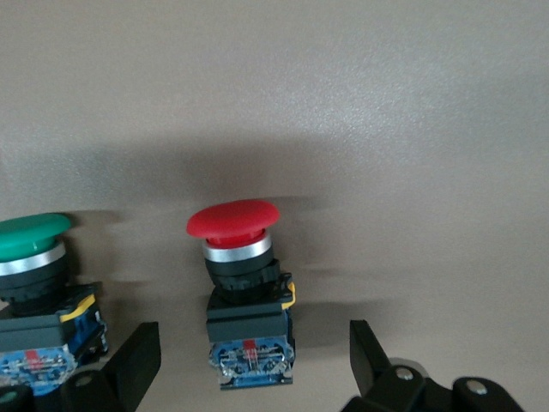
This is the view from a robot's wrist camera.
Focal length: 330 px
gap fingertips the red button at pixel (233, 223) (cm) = 5.9
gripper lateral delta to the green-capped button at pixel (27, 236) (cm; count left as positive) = 9.6
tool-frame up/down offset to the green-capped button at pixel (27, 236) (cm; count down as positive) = -5.0
